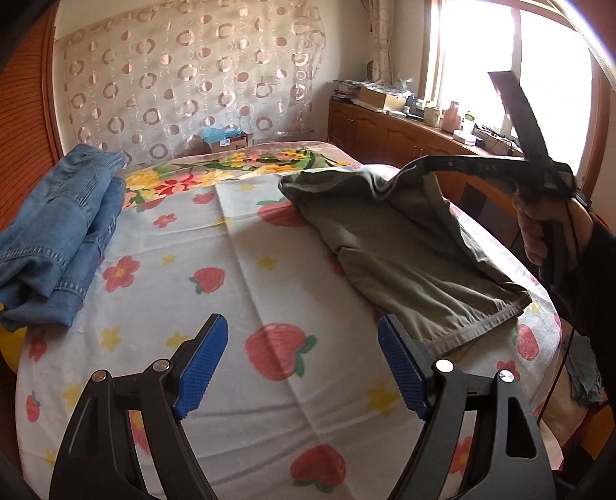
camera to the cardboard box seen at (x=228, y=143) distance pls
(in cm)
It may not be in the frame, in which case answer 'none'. 151.5
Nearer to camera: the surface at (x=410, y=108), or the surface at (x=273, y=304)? surface at (x=273, y=304)
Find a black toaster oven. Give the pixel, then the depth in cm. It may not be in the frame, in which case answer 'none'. none
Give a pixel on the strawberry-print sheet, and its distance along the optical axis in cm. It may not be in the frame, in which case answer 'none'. (x=269, y=269), 22.3 cm
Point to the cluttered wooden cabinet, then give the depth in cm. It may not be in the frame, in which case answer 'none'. (x=385, y=130), 142.4 cm
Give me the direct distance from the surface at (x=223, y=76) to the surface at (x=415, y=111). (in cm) 146.9
